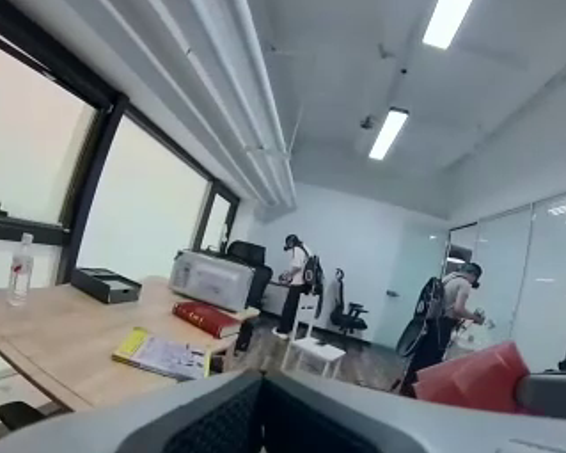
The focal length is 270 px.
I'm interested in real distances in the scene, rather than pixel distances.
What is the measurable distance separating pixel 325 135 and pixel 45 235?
4.45 m

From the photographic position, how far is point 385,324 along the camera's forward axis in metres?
4.42

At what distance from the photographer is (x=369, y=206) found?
4.93 m

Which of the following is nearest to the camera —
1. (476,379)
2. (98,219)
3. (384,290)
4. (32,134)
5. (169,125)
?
(476,379)

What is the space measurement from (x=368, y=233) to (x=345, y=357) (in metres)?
2.25

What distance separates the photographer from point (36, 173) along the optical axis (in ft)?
3.39

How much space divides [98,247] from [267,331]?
9.872 ft

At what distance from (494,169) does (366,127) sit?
198.2 cm

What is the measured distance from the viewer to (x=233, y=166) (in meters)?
2.82

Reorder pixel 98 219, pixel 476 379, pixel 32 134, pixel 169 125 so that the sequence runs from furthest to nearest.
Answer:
1. pixel 169 125
2. pixel 98 219
3. pixel 32 134
4. pixel 476 379

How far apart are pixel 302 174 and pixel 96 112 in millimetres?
4157

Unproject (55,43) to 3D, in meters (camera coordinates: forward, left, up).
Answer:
(0.870, 1.035, 0.883)

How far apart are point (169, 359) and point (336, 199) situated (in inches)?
182.33

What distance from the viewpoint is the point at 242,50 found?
45.95 inches

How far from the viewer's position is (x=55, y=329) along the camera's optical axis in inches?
22.65

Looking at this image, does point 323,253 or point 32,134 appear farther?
point 323,253

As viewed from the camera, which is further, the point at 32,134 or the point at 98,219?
the point at 98,219

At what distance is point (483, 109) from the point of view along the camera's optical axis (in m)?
2.79

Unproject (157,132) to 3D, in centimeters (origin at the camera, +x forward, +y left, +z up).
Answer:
(186.4, 94.8, 73.1)

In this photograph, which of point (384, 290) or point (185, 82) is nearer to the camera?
point (185, 82)

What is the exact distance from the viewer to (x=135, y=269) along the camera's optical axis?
2.03 m

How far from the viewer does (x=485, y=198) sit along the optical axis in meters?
3.52

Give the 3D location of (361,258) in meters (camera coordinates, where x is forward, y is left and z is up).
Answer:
(4.723, -1.405, -0.565)
